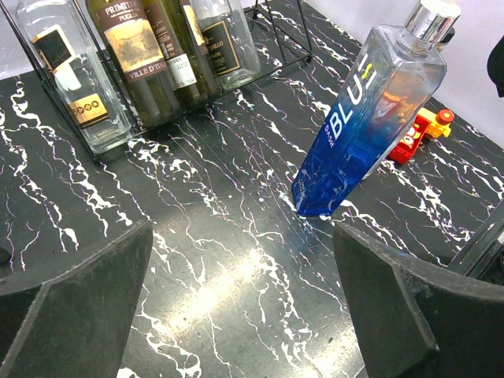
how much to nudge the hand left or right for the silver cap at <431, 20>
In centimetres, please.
Right by 14.3 centimetres
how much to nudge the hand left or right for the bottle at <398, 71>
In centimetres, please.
Right by 12.9 centimetres
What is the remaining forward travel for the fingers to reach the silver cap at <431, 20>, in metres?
Roughly 0.169 metres
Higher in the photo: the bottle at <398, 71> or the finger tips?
The bottle at <398, 71>
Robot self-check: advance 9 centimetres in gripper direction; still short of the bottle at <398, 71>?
Yes
